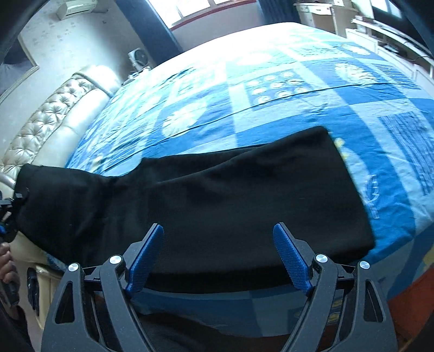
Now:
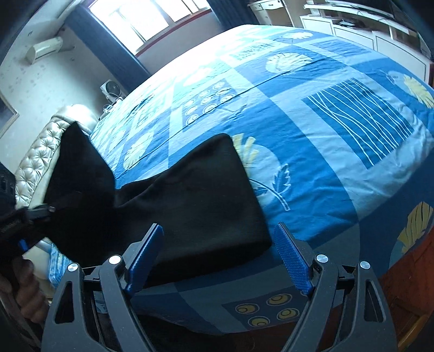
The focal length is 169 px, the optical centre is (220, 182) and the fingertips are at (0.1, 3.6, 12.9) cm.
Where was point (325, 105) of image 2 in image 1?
[395, 129]
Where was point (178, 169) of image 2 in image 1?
[273, 151]
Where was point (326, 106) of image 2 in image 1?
[396, 131]
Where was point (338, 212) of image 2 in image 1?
[406, 227]
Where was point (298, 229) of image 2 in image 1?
[382, 237]
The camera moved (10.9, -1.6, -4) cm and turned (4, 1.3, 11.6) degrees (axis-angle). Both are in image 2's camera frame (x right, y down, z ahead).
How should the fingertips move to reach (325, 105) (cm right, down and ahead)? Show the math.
In image 1: (395, 129)
Lens distortion: too large to triangulate
Depth by eye ≈ 20.2 cm
Right of the camera ≈ 16.3 cm
Down from the camera ≈ -11.9 cm
From the fingertips = (right, down, depth) - fingertips = (16.3, -11.9, 20.2) - (0.1, 3.6, 12.9) = (16.2, -15.5, 7.3) cm
Between the fingers? no
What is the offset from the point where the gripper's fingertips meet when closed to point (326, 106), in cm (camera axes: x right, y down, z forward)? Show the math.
In image 1: (396, 131)
Lens distortion: too large to triangulate
Depth by eye ≈ 20.0 cm
Right of the camera ≈ 16.4 cm
Down from the camera ≈ -11.7 cm
From the fingertips = (right, down, depth) - fingertips = (16.4, -11.7, 20.0) - (0.1, 3.6, 12.9) = (16.3, -15.3, 7.1) cm
Between the fingers? no
